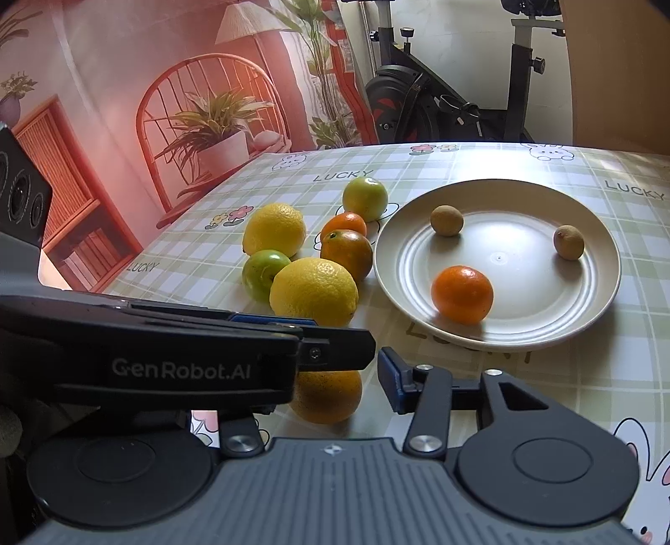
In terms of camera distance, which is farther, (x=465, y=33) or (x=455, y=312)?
(x=465, y=33)

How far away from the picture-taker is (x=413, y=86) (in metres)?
0.986

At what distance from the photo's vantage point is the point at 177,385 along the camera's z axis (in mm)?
68

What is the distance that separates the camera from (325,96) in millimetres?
975

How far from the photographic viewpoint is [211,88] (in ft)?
2.131

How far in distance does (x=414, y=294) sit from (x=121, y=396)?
0.193 metres

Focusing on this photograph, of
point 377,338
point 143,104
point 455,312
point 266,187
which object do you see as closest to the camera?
point 455,312

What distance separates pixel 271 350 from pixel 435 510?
5.7 cm

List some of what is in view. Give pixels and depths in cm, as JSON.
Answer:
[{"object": "mandarin", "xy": [462, 294], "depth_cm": 17.5}, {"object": "small greenish orange", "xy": [330, 398], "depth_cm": 14.3}, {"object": "cream plate", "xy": [523, 267], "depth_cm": 20.5}, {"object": "printed backdrop", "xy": [126, 125], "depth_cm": 54.6}, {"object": "exercise bike", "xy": [457, 99], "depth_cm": 82.3}]

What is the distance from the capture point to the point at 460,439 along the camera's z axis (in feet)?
0.453

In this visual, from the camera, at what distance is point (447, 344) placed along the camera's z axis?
0.615 feet

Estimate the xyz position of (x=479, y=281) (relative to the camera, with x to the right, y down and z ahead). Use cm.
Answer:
(8.7, 0.2, 17.2)

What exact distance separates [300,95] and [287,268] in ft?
2.793

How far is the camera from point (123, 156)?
0.567 m

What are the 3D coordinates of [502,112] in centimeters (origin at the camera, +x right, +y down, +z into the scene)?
(56.8, -55.0, 82.8)

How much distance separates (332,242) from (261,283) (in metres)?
0.064

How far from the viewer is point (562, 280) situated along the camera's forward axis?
183 mm

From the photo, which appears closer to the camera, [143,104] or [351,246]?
[351,246]
